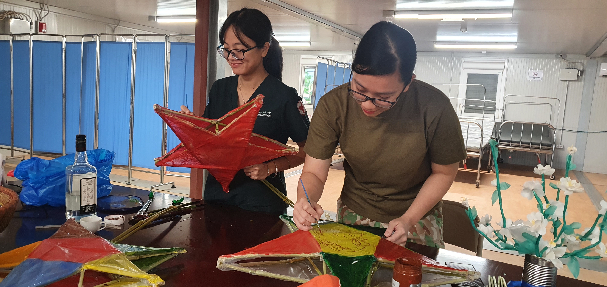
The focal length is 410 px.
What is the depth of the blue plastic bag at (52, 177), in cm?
155.7
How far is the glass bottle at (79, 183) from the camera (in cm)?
140.1
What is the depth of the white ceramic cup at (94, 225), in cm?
127.4
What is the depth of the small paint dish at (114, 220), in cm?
137.0
